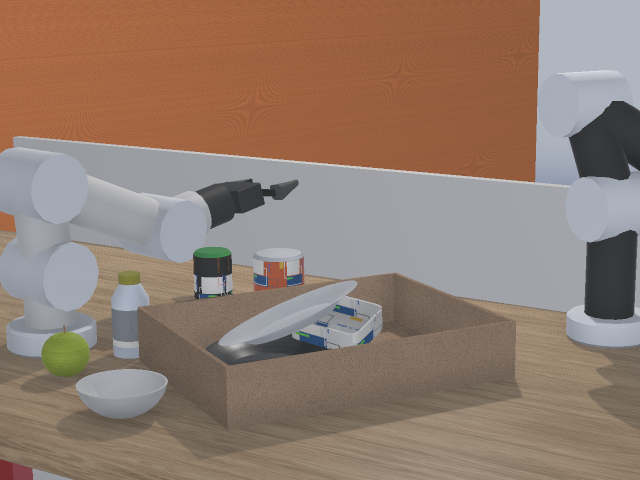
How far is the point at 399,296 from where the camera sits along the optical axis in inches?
73.94

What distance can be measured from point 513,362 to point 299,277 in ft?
1.192

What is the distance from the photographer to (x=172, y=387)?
162.0 cm

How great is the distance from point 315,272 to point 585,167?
0.663m

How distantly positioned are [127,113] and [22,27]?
56.5 cm

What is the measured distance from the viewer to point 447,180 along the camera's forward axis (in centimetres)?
211.8

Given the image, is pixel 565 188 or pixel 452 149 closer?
pixel 565 188

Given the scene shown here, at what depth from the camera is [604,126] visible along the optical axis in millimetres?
1768

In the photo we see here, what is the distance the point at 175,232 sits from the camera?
189.4cm

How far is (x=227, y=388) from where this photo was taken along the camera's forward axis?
1.458 metres

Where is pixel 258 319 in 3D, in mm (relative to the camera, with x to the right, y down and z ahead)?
(-82, 106, 1719)

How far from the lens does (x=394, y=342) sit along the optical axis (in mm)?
1552

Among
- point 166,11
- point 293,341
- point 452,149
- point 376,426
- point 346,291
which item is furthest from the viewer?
point 452,149

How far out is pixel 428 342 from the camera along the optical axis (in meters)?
1.575

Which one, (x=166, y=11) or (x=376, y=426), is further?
(x=166, y=11)

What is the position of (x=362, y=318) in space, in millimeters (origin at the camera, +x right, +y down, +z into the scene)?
(58, 107, 1749)

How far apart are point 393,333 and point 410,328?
3.5 centimetres
